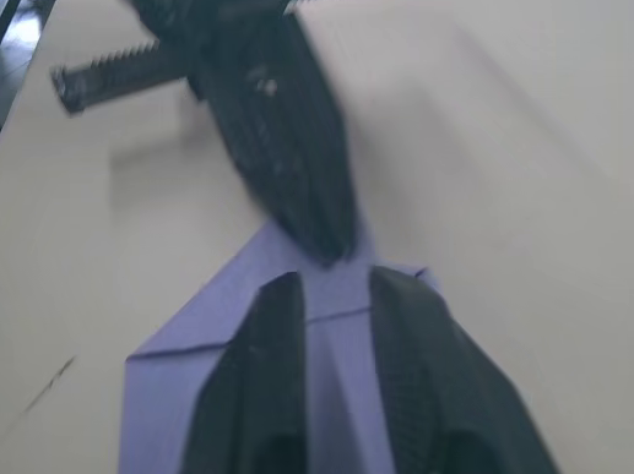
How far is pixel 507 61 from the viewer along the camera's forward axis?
18.8 centimetres

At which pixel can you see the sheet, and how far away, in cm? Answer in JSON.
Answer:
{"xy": [156, 434], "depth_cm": 10.8}

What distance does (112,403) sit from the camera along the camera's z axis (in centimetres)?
11.3

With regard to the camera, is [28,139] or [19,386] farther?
[28,139]

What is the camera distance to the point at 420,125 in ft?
0.55

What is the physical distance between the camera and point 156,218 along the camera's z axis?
14.8 cm

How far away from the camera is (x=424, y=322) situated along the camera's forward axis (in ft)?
0.25

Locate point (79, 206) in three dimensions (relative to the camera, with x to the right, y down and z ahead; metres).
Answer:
(-0.078, -0.010, 0.153)

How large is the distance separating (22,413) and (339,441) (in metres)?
0.08

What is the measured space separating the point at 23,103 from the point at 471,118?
0.568ft

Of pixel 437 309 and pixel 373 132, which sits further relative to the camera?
pixel 373 132

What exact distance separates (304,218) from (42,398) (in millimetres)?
79

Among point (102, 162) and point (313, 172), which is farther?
point (102, 162)

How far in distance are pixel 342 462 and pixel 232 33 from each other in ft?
0.36

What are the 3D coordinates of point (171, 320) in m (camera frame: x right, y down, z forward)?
(-0.038, 0.022, 0.125)

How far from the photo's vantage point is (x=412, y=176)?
0.15 metres

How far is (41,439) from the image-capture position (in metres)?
0.11

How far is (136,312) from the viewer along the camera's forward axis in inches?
5.03
